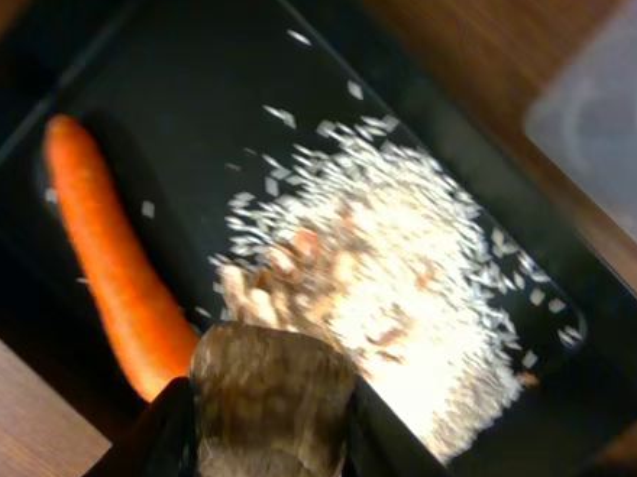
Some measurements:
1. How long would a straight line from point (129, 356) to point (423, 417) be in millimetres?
136
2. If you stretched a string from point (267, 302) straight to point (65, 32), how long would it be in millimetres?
144
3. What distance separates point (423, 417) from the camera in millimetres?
224
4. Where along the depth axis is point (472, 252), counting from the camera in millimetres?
218
